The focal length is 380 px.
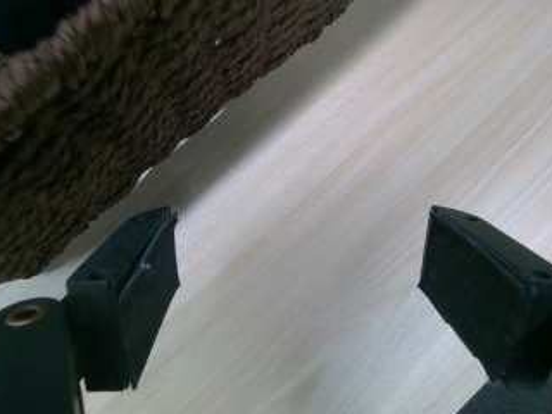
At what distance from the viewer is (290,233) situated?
7.89 inches

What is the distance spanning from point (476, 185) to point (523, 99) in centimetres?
5.7

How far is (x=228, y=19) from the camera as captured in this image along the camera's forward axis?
4.59 inches

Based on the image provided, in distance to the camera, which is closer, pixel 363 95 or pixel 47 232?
pixel 47 232

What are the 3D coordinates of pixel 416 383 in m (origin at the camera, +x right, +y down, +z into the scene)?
(0.078, 0.098, 0.210)

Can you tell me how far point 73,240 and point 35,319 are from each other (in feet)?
0.448

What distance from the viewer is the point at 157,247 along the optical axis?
8.4cm

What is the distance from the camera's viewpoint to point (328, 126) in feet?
0.664

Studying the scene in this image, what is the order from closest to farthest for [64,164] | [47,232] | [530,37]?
1. [64,164]
2. [47,232]
3. [530,37]

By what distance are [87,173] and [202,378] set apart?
0.409 feet

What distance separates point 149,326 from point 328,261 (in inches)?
5.29

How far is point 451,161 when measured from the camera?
8.32 inches

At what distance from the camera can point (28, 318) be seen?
6.2 cm

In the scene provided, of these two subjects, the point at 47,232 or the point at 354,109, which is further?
the point at 354,109

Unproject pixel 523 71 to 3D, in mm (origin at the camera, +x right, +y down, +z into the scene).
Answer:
(141, -77, 217)

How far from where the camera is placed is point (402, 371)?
0.209 metres

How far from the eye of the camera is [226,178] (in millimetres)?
196
